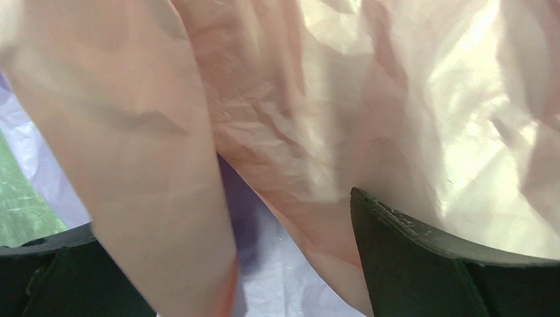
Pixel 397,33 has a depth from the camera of 5.0 inches.
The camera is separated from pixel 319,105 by 5.7 inches.
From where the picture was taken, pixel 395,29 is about 5.0 inches away.
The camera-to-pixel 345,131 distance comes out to 5.7 inches.
